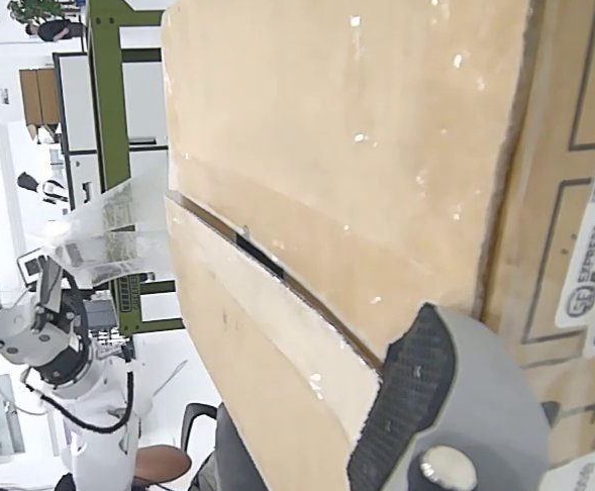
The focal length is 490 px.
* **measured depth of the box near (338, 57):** 13.7 cm.
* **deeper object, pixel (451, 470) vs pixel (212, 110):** Pixel (212, 110).
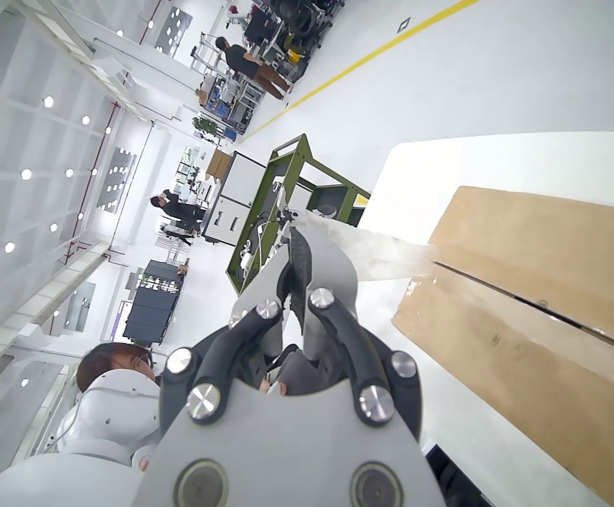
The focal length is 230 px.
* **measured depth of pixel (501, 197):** 27.6 cm.
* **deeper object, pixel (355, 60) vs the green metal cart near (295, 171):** Pixel (355, 60).
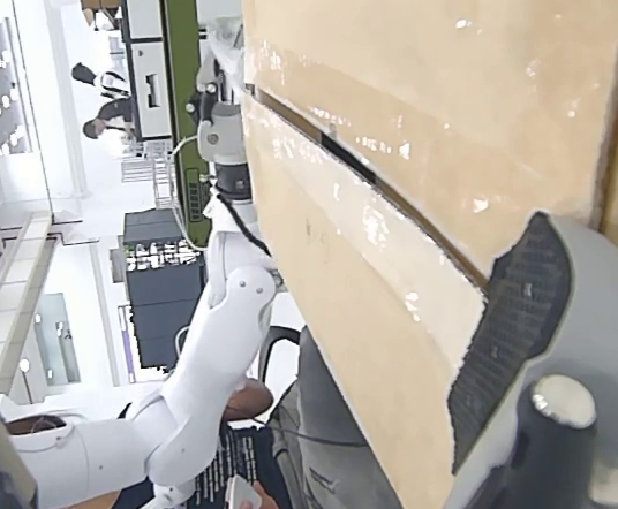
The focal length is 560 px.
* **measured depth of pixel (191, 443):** 62.1 cm.
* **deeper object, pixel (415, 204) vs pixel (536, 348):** Pixel (415, 204).
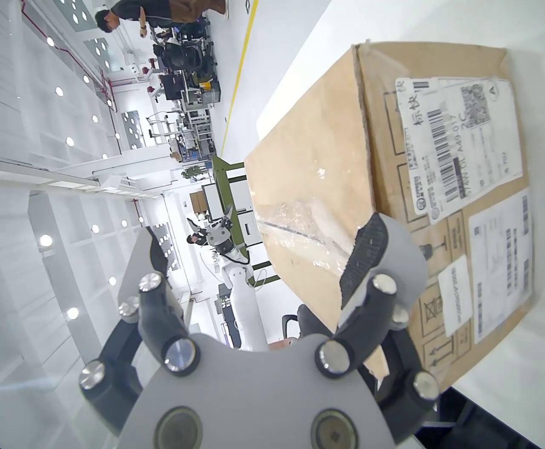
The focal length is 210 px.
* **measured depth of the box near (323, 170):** 14.9 cm.
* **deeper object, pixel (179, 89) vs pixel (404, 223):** Pixel (179, 89).
